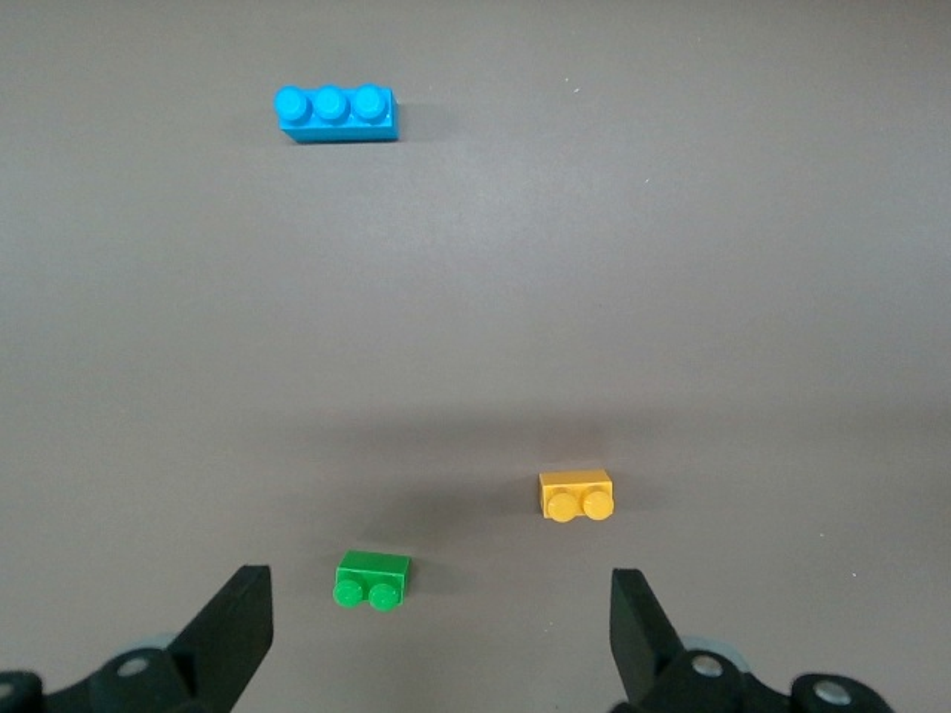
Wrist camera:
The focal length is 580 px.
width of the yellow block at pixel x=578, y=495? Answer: 1.6 in
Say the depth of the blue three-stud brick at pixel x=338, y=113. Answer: 18.4 in
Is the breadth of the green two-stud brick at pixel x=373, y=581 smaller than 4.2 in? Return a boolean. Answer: true
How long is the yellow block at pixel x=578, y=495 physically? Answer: 2.5 in
